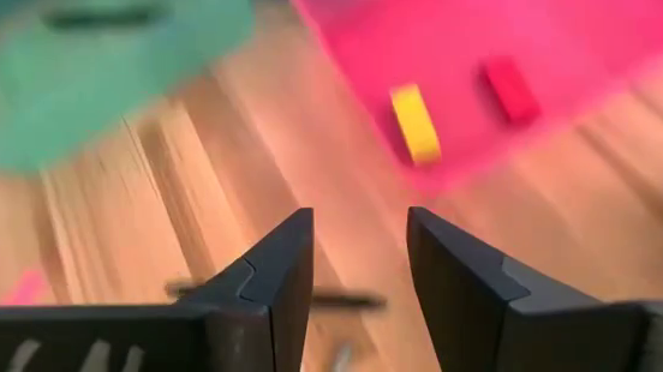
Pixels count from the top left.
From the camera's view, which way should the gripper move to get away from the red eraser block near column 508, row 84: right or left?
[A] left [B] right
[A]

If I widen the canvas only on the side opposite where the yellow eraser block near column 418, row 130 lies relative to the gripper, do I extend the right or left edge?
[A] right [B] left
[B]

